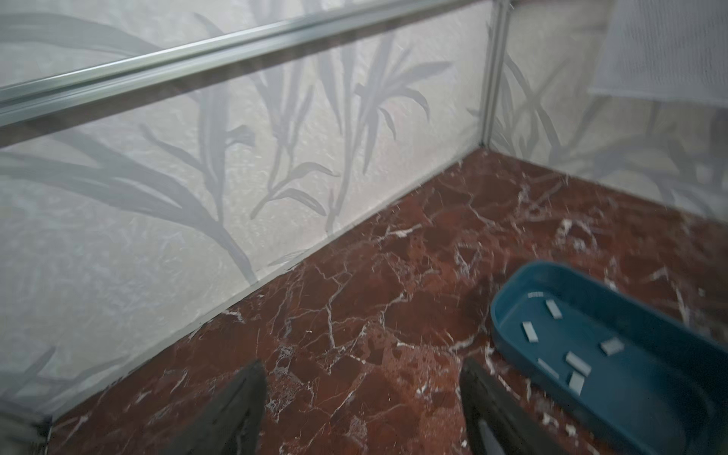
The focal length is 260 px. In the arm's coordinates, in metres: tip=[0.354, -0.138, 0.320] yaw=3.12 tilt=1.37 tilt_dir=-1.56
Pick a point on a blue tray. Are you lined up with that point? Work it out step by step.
Blue tray: at (650, 402)
Where the gripper would land if it went straight down: below the picture
Offset right in the picture ≈ 0.309 m
Offset up in the picture ≈ 0.073 m
Picture right, in the arm's axes = (cos(yaw), sin(yaw)) = (cos(3.12), sin(3.12)) = (-1.000, 0.022)
Picture up, in the arm's axes = (-sin(yaw), cos(yaw)) = (-0.022, -1.000)
Move = offset right × picture right + offset up × picture up = 0.309 × (-1.000, 0.022) + 0.073 × (-0.022, -1.000) = (-0.311, -0.066) m
Target = tip + move = (0.354, -0.138) + (-0.311, -0.066) = (0.043, -0.204) m
Length of the move = √((-0.311)² + (-0.066)²) = 0.318 m
Lined up (within 0.02 m)? 0.318 ≥ 0.02, so no
